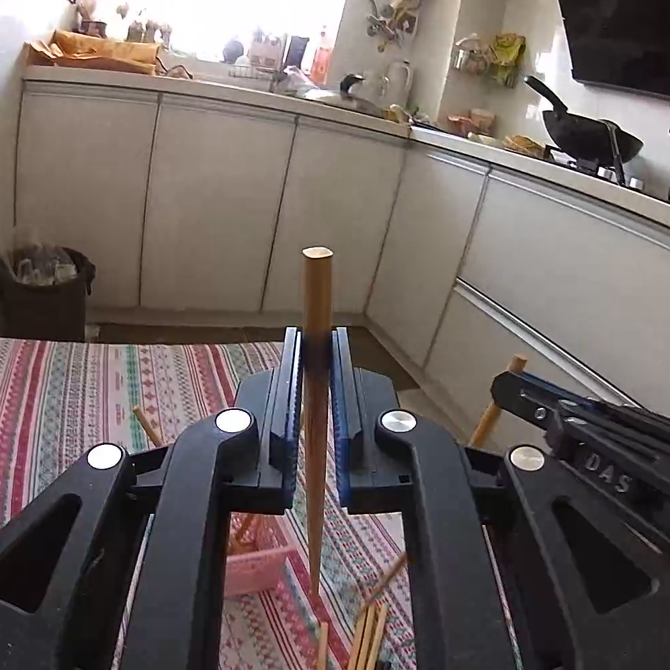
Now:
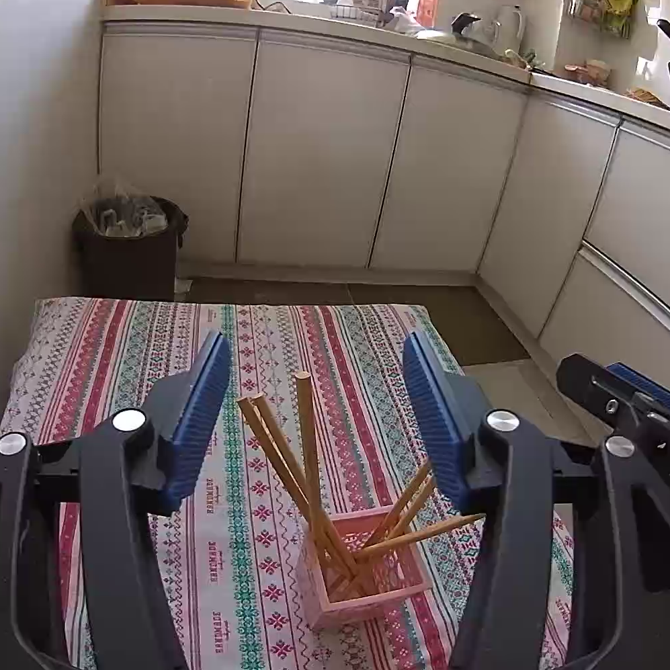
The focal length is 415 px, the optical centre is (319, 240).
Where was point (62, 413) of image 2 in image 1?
[1, 434]
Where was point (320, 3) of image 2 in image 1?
[220, 61]
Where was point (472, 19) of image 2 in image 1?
[358, 79]
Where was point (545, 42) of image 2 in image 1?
[431, 94]
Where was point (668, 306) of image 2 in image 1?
[537, 330]
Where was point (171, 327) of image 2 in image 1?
[85, 363]
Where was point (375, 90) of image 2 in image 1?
[263, 149]
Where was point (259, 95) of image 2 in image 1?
[158, 154]
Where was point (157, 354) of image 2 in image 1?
[75, 386]
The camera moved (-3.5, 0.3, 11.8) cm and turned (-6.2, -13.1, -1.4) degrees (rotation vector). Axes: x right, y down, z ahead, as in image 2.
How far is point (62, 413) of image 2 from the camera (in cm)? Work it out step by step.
Same point in image 1: (1, 434)
Lens distortion: too large to triangulate
Estimated depth ≈ 37.6 cm
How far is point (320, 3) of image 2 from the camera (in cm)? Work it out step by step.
Same point in image 1: (220, 61)
Lens distortion: too large to triangulate
Estimated depth ≈ 142.9 cm
